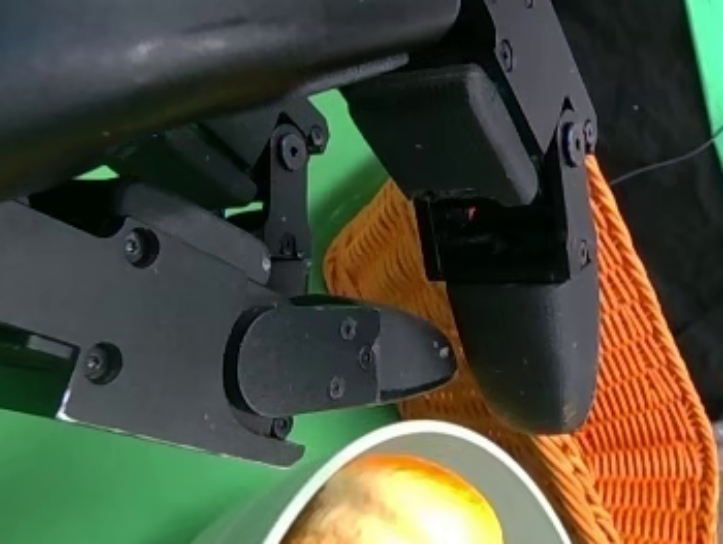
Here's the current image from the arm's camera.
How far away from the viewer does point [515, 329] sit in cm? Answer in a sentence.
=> Along the camera's viewing axis, point [515, 329] is 15.0 cm out.
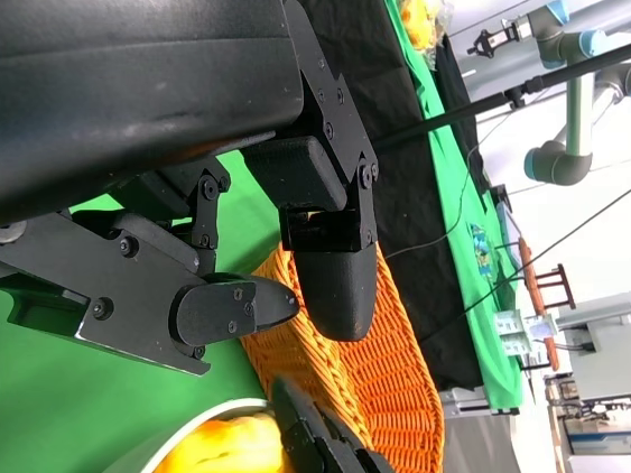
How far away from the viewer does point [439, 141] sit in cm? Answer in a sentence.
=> Along the camera's viewing axis, point [439, 141] is 93.0 cm out.
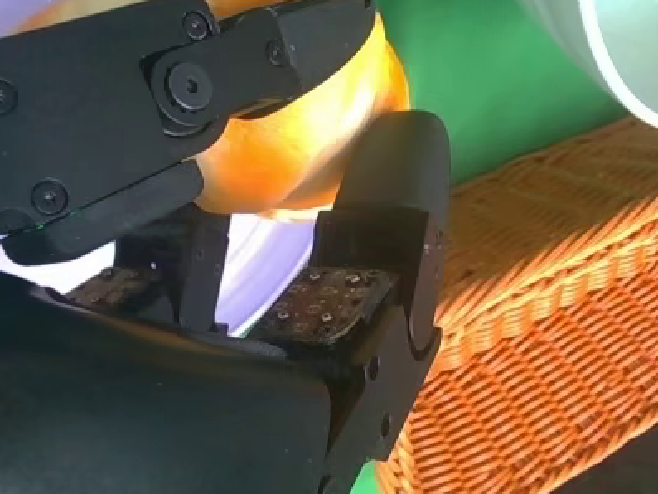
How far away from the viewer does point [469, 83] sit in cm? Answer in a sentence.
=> Along the camera's viewing axis, point [469, 83] is 26.7 cm out.
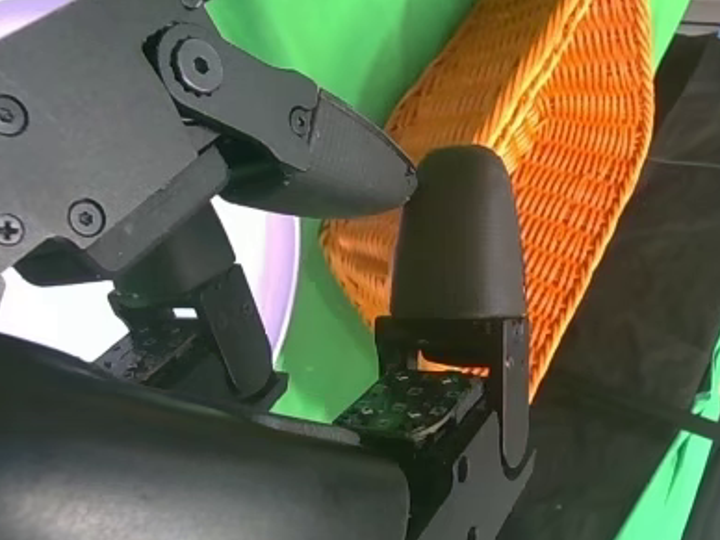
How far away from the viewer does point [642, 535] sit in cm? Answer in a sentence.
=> Along the camera's viewing axis, point [642, 535] is 86.1 cm out.
